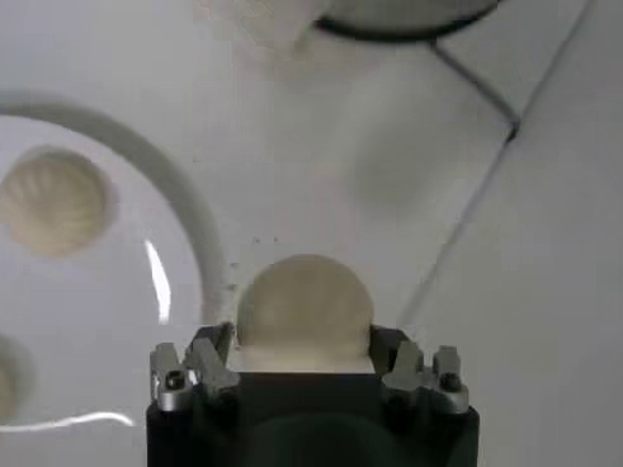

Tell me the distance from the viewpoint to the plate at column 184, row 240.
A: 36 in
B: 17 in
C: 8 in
B
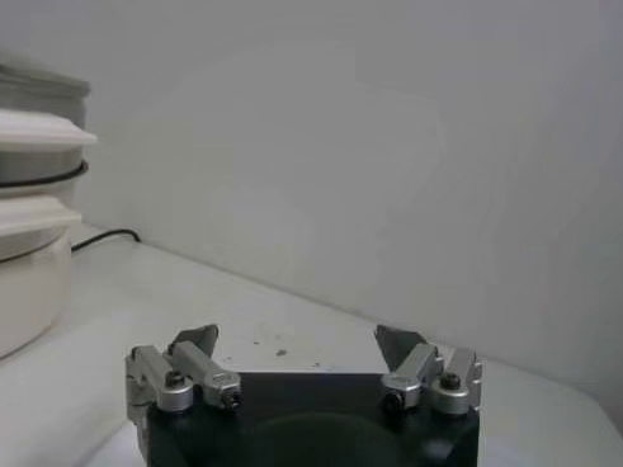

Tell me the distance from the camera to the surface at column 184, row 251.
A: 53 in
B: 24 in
B
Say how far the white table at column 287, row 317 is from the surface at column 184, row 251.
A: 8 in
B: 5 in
A
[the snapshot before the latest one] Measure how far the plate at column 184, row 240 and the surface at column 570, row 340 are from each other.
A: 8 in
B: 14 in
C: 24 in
C
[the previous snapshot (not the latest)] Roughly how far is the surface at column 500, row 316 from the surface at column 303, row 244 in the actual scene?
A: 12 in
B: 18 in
A
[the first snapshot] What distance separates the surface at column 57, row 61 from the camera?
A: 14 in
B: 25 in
A
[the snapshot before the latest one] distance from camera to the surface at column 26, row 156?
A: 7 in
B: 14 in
B
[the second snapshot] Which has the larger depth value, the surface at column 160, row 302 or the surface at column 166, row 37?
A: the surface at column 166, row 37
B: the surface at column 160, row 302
A
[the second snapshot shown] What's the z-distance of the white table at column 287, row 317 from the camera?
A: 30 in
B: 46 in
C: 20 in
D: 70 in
C
